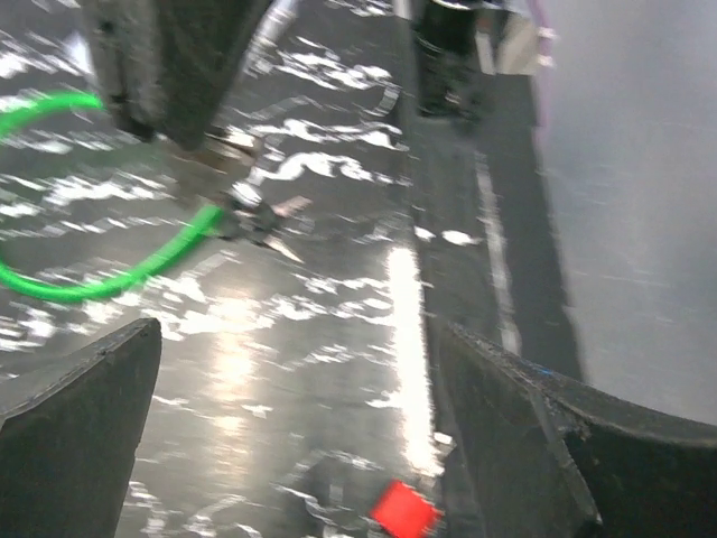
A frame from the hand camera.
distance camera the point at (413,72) Around 19.7 in.
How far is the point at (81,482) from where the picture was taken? Around 3.6 in.
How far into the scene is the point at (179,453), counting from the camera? Around 13.7 in.
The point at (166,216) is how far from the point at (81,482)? Around 14.2 in.
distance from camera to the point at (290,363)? Around 14.9 in.
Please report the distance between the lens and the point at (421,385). Around 15.0 in.
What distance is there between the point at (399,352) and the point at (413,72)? Around 11.3 in.
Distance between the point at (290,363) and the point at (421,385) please Around 4.1 in.
